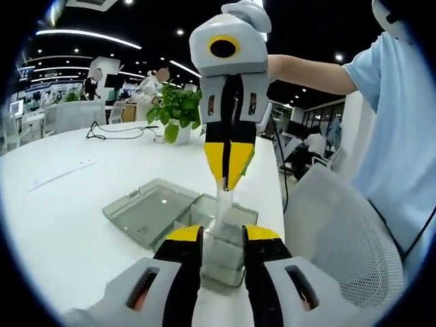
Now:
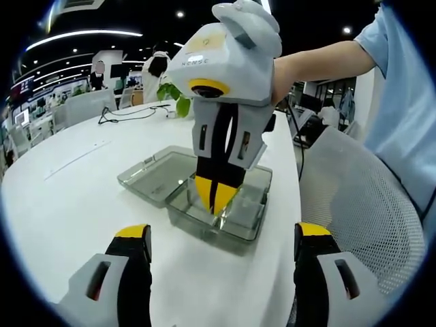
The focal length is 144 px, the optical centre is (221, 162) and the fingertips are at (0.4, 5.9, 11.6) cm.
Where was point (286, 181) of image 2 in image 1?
[270, 218]
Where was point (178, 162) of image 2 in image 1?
[164, 198]
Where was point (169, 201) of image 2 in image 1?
[155, 246]
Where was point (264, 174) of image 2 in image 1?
[248, 215]
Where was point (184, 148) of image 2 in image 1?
[170, 183]
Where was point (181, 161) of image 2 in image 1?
[167, 198]
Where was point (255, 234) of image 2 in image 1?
[241, 278]
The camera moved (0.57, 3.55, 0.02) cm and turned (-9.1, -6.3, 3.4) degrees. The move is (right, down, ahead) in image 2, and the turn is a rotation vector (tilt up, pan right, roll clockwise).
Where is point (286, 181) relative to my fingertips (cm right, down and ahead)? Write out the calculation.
In image 1: (270, 218)
Lens distortion: too large to triangulate
Depth by eye: about 31.4 cm
Right of the camera: about 15.3 cm
Down from the camera: about 4.5 cm
From the fingertips = (right, down, depth) - fingertips = (15.3, 4.5, 31.4) - (0.4, 5.9, 11.6) = (14.9, -1.4, 19.8) cm
If I closed now, would that point be between the fingertips? no
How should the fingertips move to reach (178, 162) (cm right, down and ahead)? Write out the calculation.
In image 1: (164, 198)
Lens distortion: too large to triangulate
Depth by eye: about 28.2 cm
Right of the camera: about -8.8 cm
Down from the camera: about 0.0 cm
From the fingertips = (right, down, depth) - fingertips = (-8.8, 0.0, 28.2) - (0.4, 5.9, 11.6) = (-9.2, -5.9, 16.6) cm
If I closed now, would that point be between the fingertips? no
